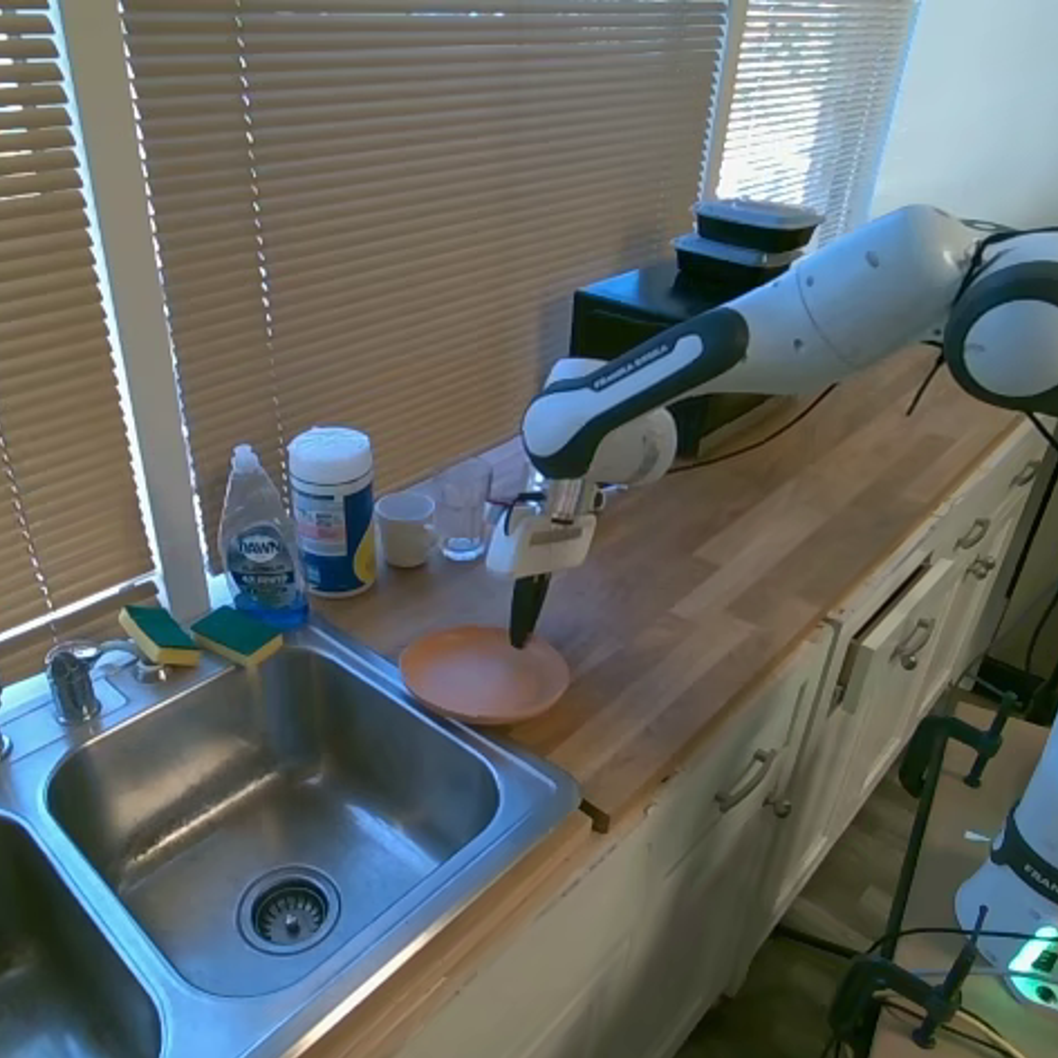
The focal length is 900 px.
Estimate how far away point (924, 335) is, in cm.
73.5
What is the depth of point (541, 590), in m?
1.094
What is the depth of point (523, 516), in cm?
99.8
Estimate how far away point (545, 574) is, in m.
1.091
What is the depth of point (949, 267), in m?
0.689
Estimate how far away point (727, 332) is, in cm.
78.2
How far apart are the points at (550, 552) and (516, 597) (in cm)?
6.9
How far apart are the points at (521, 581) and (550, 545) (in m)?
0.056
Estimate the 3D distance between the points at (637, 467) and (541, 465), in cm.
10.8
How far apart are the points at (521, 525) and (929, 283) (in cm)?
44.7
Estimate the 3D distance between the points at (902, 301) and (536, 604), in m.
0.524
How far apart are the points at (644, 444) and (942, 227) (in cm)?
32.5
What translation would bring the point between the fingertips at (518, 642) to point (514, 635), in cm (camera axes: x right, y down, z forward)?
-0.7, -0.9, -0.8
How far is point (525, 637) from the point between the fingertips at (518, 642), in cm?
1.7
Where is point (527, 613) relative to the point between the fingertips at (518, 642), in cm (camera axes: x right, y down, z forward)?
0.7, -3.8, -2.9
